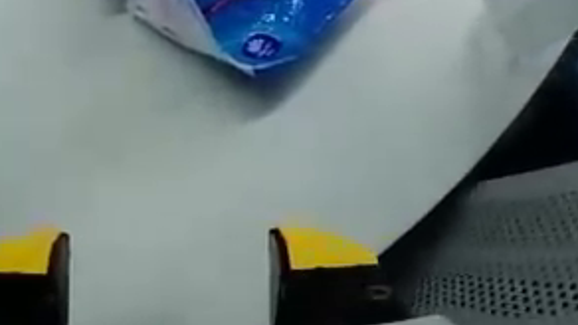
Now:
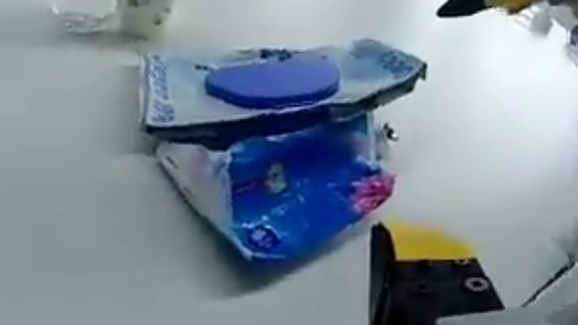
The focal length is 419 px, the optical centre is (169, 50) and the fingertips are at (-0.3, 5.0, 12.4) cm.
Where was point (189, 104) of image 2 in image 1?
out of view
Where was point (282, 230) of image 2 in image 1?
[279, 32]
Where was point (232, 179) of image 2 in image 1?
out of view
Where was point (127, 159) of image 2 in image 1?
[104, 26]
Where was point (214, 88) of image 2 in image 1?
out of view
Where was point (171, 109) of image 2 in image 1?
out of view
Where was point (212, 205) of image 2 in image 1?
[193, 33]
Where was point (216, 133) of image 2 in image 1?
out of view
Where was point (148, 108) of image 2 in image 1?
out of view
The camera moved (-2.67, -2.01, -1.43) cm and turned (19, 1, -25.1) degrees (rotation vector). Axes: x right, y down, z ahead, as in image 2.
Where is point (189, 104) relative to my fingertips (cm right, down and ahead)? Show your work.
In image 1: out of view, so can't triangulate
Estimated depth ≈ 29.8 cm
Right of the camera = (x - centre x) × depth / focal length = (189 - 169) × 29.8 / 419 = 1.4 cm
Down from the camera = (y - centre y) × depth / focal length = (104 - 50) × 29.8 / 419 = 3.8 cm
Offset = (right, down, depth) - fingertips = (1.4, 3.8, 29.8) - (-0.3, 5.0, 12.4) = (1.7, -1.2, 17.4) cm
If I closed now, would that point be between the fingertips? no
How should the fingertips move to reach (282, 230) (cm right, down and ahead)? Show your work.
In image 1: (279, 32)
Lens distortion: too large to triangulate
Estimated depth ≈ 21.3 cm
Right of the camera ≈ 6.3 cm
Down from the camera ≈ 10.1 cm
Offset = (right, down, depth) - fingertips = (6.3, 10.1, 21.3) - (-0.3, 5.0, 12.4) = (6.6, 5.1, 8.9) cm
If I closed now, would that point be between the fingertips? no
